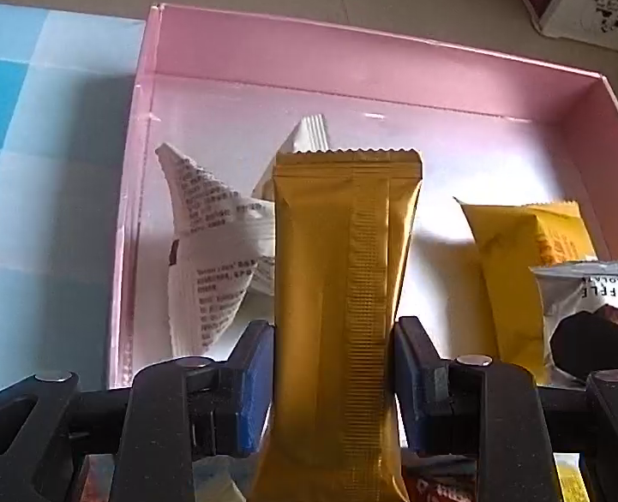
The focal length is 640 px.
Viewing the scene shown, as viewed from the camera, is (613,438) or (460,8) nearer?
(613,438)

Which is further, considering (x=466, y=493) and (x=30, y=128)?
(x=30, y=128)

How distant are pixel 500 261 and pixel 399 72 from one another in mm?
115

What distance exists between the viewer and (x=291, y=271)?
138 millimetres

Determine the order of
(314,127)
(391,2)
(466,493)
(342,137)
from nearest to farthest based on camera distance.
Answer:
(466,493) → (314,127) → (342,137) → (391,2)

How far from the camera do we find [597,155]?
1.095ft

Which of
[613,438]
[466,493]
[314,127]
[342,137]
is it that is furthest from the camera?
[342,137]

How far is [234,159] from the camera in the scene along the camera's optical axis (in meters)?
0.292

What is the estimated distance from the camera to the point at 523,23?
102.4 centimetres

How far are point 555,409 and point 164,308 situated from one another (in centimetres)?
17.5

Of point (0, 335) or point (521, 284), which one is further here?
point (521, 284)

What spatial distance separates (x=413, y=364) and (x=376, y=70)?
23.0 cm

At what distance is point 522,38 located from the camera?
0.999m

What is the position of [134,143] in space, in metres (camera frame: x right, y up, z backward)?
(-0.065, 0.039, -0.229)

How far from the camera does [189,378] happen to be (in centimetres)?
10.2

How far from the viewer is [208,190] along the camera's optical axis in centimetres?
21.8

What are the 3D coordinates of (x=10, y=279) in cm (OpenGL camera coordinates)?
(-11.7, -1.3, -23.2)

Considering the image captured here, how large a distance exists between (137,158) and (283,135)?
0.088 meters

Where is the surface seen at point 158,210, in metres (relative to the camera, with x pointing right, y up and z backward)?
(-0.064, 0.017, -0.267)

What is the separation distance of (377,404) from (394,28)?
866mm

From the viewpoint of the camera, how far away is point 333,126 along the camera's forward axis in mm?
316

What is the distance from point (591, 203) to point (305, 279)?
25.7 centimetres

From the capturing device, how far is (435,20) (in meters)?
0.954
